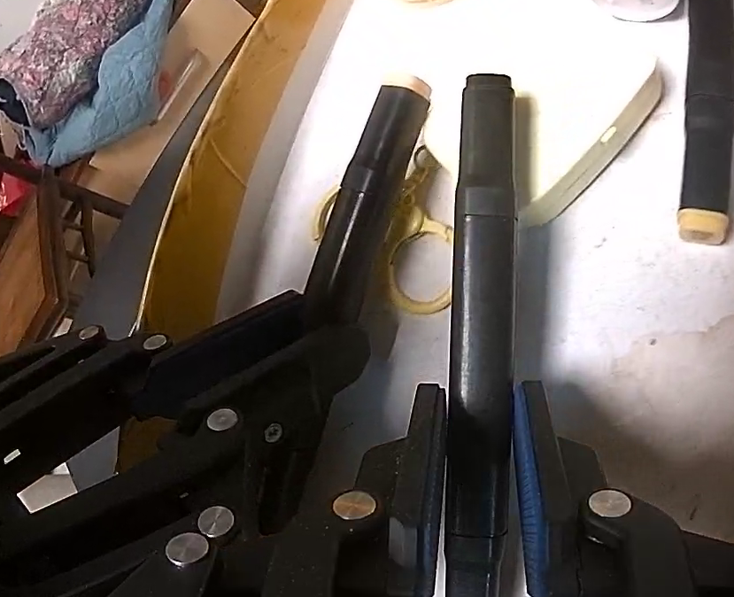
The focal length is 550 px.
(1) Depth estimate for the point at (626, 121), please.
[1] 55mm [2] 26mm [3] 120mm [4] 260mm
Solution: [3] 120mm
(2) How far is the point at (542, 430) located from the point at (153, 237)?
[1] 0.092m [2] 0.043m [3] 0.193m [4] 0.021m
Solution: [3] 0.193m
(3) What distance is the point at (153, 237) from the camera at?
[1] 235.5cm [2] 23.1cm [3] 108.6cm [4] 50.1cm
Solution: [2] 23.1cm
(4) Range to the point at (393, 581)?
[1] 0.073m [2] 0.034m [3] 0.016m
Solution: [1] 0.073m
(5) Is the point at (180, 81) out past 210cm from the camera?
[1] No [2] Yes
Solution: [1] No
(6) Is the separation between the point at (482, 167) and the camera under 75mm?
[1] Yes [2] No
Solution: [2] No
